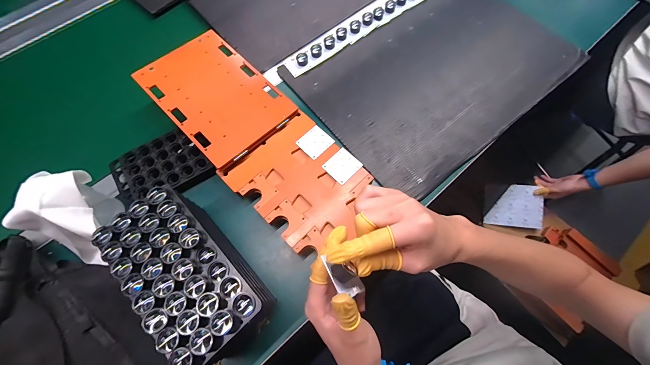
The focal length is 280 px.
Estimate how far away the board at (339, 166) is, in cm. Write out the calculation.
Edge pixels: (330, 176), (352, 155)
Real size ≈ 4.7 cm
Size in pixels = √((352 - 330)² + (176 - 155)²) = 30 px
Depth = focal length × real size / size in pixels = 280 × 4.7 / 30 = 43.9 cm
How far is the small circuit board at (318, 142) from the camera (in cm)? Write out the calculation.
Edge pixels: (304, 152), (326, 132)
Real size ≈ 4.7 cm
Size in pixels = √((326 - 304)² + (152 - 132)²) = 30 px
Depth = focal length × real size / size in pixels = 280 × 4.7 / 30 = 43.9 cm
